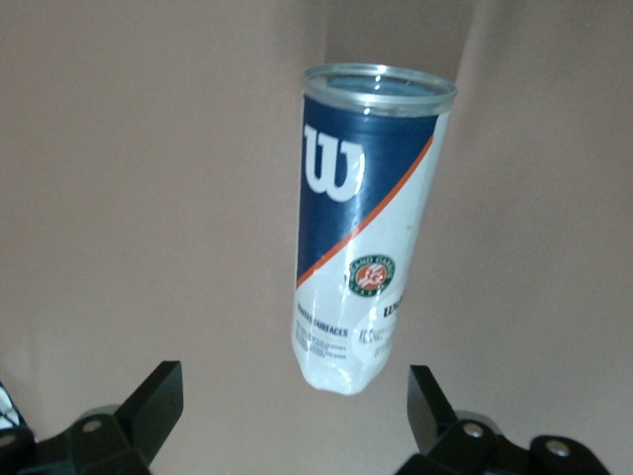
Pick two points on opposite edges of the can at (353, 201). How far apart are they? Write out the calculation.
Physical size ≈ 21.5 cm
Edges: (313, 386), (384, 65)
Size in pixels = √((384 - 313)² + (386 - 65)²) = 329 px
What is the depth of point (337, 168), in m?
0.175
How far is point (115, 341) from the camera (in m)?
0.407
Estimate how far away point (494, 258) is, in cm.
27.1
